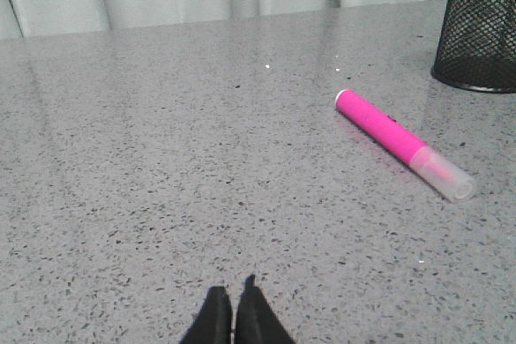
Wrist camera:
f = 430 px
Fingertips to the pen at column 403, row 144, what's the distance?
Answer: 18.6 cm
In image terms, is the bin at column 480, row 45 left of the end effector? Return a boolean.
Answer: false
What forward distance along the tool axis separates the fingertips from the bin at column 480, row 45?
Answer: 26.2 cm
